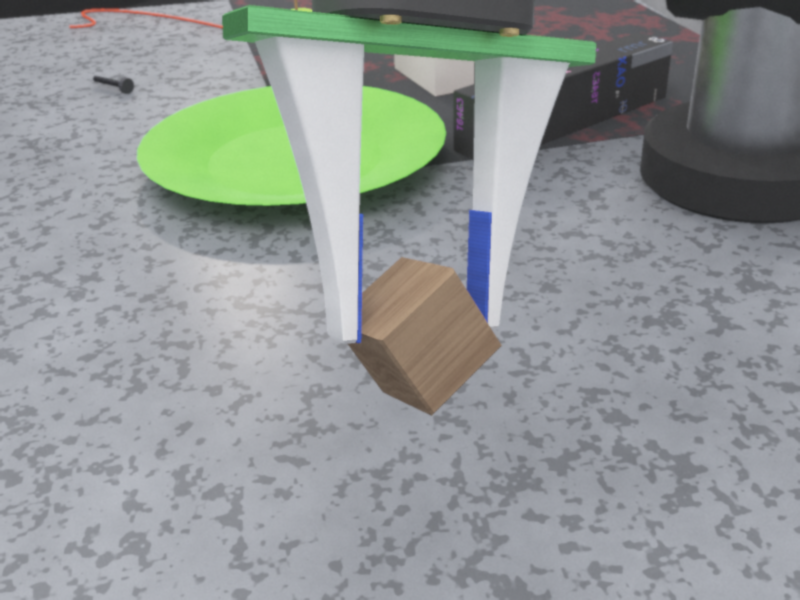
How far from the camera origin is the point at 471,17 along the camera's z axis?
215 mm

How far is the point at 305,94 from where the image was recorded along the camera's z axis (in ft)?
0.684

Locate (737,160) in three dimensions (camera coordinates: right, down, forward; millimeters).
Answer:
(208, -86, 561)

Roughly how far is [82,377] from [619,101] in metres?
0.462

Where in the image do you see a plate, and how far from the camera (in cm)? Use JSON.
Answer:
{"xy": [258, 152], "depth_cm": 67.3}

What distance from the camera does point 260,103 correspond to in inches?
28.72

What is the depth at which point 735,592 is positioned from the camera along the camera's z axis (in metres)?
0.332

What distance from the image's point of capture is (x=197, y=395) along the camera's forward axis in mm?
440

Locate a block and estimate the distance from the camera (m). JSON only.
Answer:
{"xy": [422, 334], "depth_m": 0.226}

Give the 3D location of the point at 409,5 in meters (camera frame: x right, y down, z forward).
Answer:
(0.002, -0.067, 0.206)

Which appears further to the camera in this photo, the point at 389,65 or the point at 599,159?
the point at 389,65

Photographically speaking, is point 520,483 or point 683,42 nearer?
point 520,483

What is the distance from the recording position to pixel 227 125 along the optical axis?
27.80 inches

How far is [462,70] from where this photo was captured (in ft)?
2.520

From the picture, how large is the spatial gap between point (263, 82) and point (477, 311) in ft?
2.076

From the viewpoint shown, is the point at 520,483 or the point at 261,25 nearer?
the point at 261,25

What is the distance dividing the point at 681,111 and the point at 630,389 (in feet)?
0.913

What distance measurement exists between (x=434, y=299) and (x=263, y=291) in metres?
0.304

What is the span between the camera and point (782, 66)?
53.5 centimetres
